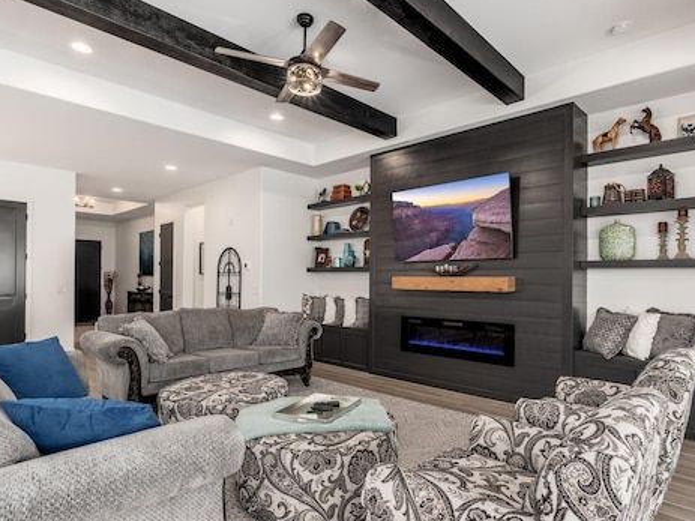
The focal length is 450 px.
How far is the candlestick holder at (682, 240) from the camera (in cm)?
388.5
